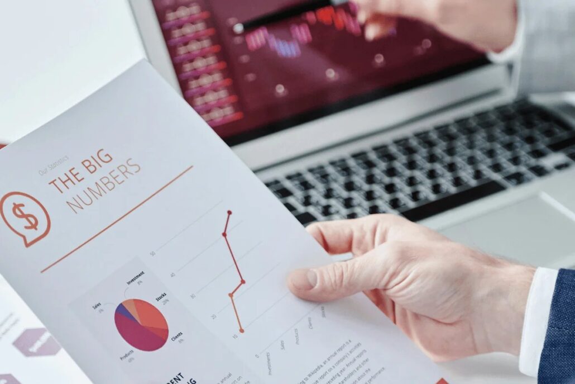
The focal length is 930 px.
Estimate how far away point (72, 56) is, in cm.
73.5
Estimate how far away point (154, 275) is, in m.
0.555
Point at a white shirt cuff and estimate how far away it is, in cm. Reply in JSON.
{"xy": [536, 321], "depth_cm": 62.6}
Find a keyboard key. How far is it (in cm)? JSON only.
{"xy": [453, 202], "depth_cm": 74.6}
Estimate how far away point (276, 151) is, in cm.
82.0
